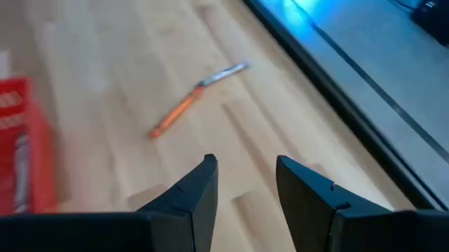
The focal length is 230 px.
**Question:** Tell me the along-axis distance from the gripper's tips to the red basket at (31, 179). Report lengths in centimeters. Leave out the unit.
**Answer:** 4.7

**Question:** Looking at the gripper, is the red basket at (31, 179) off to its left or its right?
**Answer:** left

